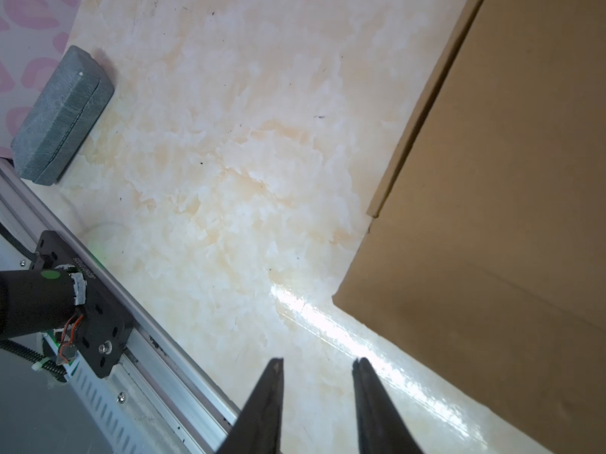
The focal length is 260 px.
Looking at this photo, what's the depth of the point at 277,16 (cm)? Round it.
Approximately 23 cm.
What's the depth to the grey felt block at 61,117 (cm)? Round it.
Approximately 31 cm.
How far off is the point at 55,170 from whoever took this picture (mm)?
Approximately 348 mm.
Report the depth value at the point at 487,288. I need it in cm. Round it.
Approximately 11 cm.
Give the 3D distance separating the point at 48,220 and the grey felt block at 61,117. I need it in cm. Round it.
Approximately 14 cm.
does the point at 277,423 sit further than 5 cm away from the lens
Yes.
